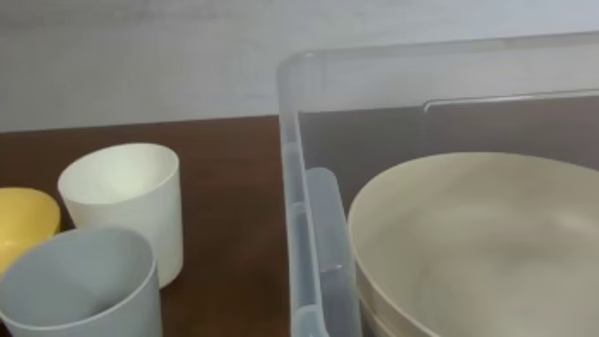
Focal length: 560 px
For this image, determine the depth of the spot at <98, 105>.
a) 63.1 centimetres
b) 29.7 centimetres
a) 63.1 centimetres
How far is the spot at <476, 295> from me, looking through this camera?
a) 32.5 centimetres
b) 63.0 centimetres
a) 32.5 centimetres
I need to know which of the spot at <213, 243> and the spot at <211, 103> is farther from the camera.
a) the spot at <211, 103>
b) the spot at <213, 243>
a) the spot at <211, 103>
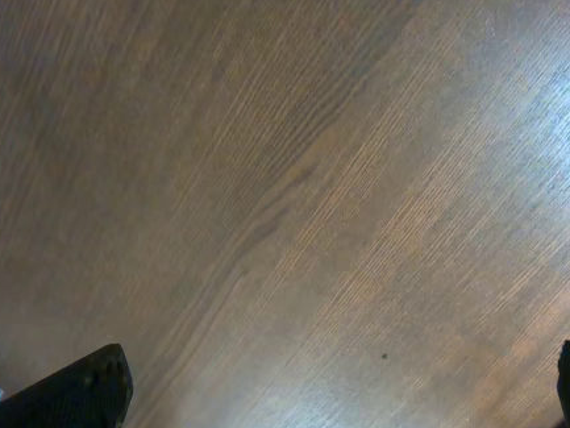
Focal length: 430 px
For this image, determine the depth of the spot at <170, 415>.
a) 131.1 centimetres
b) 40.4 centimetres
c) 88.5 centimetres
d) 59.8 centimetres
b) 40.4 centimetres
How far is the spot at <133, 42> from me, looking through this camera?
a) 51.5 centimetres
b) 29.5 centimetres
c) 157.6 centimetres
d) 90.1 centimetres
b) 29.5 centimetres
